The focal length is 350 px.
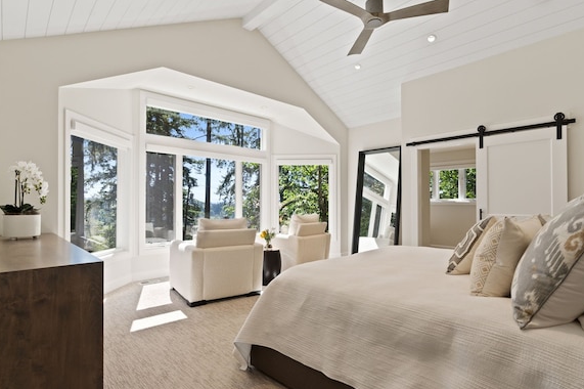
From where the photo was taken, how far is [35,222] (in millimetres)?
2603

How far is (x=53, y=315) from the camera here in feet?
5.12

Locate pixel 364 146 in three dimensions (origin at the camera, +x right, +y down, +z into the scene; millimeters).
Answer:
(1348, -883, 6481)

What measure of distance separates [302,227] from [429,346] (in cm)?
372

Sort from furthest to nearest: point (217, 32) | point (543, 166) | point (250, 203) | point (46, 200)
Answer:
point (250, 203) → point (217, 32) → point (543, 166) → point (46, 200)

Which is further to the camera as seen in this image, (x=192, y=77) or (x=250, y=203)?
(x=250, y=203)

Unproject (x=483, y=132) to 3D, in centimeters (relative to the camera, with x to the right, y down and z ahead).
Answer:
(235, -76, 430)

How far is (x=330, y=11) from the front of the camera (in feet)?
14.6

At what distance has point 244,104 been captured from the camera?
19.1 ft

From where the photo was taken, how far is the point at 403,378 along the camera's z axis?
4.74 feet

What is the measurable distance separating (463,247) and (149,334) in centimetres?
252

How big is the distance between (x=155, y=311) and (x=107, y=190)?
194cm

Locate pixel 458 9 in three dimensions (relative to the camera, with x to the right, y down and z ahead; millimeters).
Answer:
(1835, -2033, 3879)

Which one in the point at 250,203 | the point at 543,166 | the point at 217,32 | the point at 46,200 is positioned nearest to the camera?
the point at 46,200

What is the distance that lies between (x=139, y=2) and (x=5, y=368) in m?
3.08

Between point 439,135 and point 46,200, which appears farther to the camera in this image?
point 439,135

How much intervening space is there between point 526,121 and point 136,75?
4.51 m

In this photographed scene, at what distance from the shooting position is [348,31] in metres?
4.64

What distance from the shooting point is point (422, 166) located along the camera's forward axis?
5.15 metres

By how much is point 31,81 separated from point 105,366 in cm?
250

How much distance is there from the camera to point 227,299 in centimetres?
389

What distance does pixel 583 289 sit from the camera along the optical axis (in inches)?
47.8

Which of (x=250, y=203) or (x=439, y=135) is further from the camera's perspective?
(x=250, y=203)
